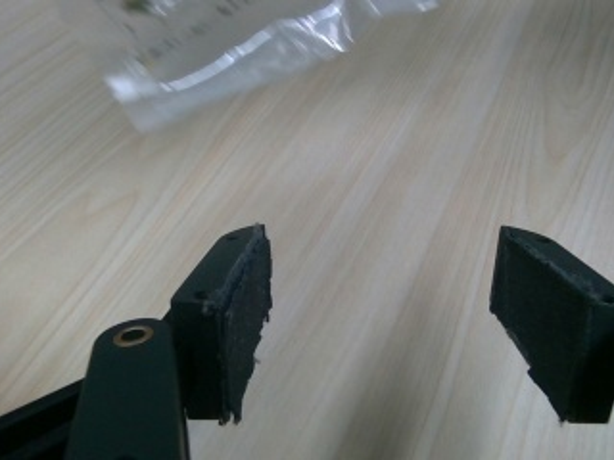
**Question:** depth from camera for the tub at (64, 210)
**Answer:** I can't tell, because I don't see any tub.

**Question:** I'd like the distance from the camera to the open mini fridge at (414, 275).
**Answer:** I can't find the open mini fridge in this picture.

